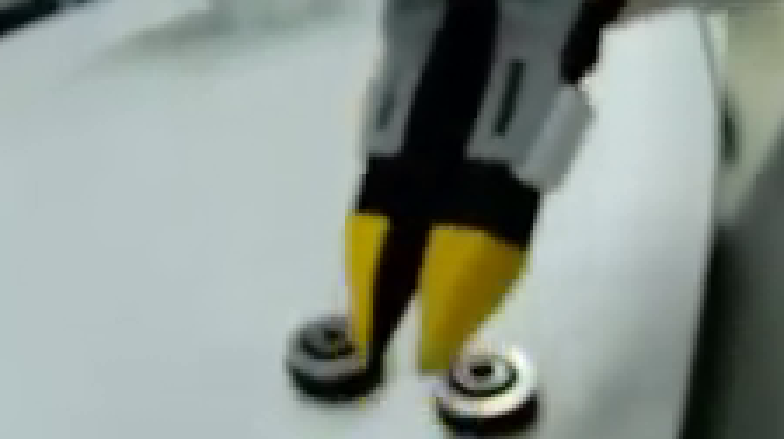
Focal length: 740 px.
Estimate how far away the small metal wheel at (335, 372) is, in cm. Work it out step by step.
True size ≈ 3.8 cm
Endpoints: (302, 329), (355, 399)
Size in the image = √((355 − 302)² + (399 − 329)²) = 88 px
Depth = focal length × true size / size in the image = 740 × 3.8 / 88 = 32.0 cm
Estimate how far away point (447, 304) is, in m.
0.22
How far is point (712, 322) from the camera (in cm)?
36.5
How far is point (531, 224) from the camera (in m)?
0.22
